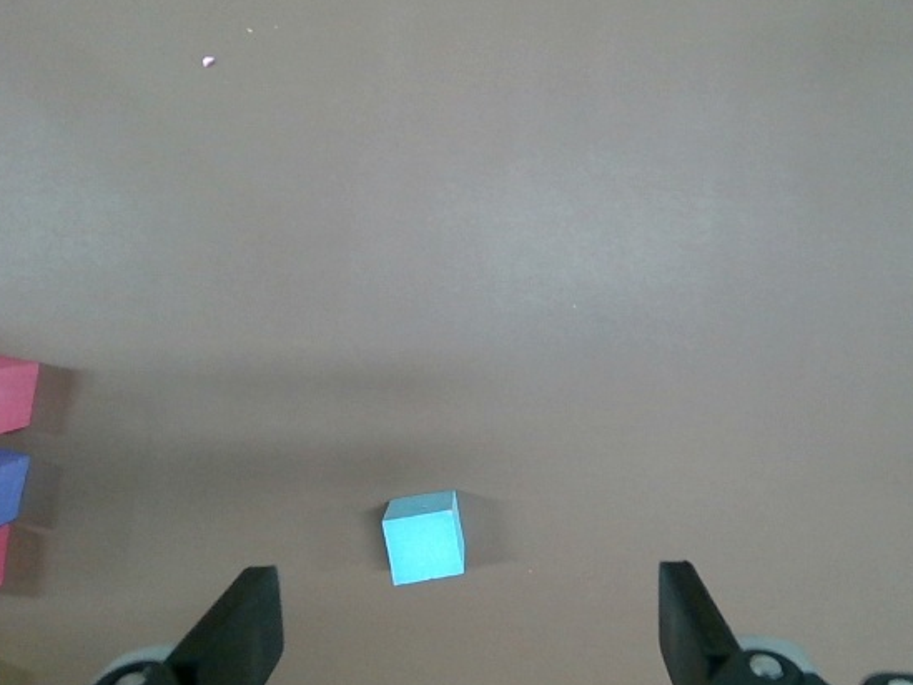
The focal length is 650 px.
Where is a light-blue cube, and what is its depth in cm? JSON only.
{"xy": [423, 526], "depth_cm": 54.8}
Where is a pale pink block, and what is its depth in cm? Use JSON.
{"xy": [5, 379], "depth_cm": 53.5}
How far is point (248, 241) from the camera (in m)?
0.579
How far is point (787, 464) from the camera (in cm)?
62.5
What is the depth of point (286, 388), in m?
0.592
